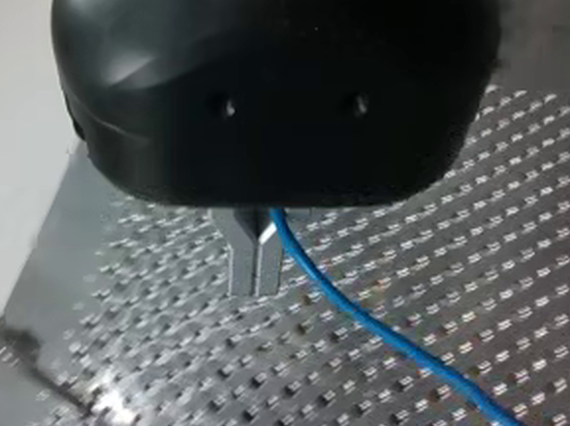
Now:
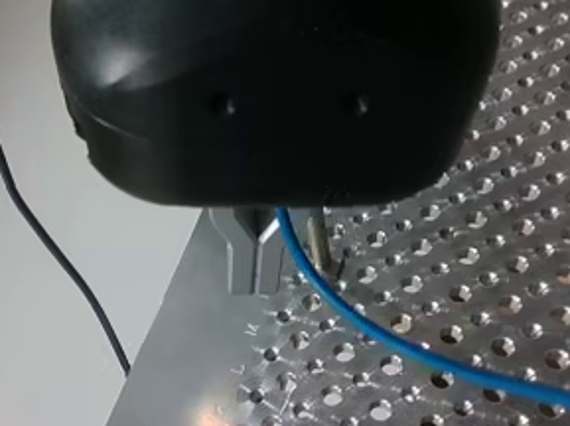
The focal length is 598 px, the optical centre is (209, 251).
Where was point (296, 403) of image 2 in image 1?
out of view
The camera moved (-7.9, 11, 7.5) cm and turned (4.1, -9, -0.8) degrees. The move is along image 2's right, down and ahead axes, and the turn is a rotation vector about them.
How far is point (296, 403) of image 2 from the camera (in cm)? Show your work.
In image 1: out of view, so can't triangulate
Depth by eye ≈ 25.6 cm
